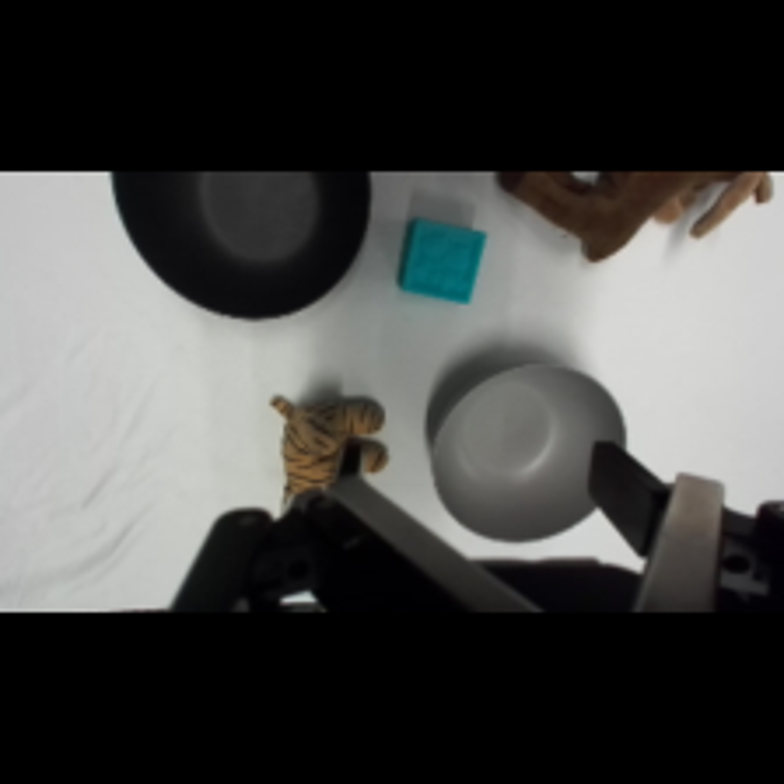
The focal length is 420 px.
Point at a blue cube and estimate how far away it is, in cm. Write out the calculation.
Location: (442, 264)
Edge pixels: (404, 253), (476, 269)
Apparent size = √((476 − 404)² + (269 − 253)²) = 74 px
Physical size ≈ 5.8 cm
Distance from the camera = focal length × physical size ÷ apparent size = 420 × 5.8 ÷ 74 = 32.9 cm
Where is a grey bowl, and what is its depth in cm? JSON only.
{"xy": [512, 460], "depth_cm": 43.8}
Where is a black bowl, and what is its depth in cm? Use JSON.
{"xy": [232, 243], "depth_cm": 35.6}
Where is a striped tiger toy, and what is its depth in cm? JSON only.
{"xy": [316, 439], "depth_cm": 37.4}
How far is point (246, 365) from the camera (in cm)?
39.2
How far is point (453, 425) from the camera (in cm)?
41.7
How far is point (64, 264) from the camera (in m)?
0.35
